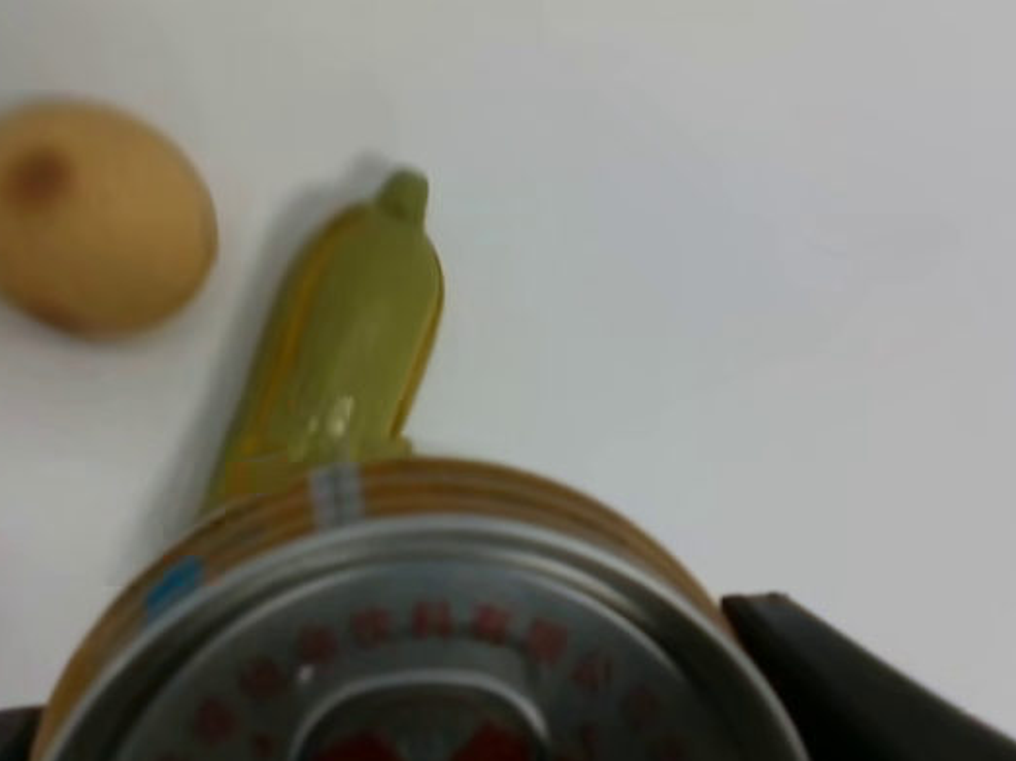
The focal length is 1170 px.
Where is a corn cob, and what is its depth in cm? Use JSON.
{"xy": [340, 363], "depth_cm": 31.2}
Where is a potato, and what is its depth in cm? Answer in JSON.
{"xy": [76, 216], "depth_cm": 30.8}
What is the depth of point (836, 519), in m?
0.36
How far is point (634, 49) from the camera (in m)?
0.37
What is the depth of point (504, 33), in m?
0.36
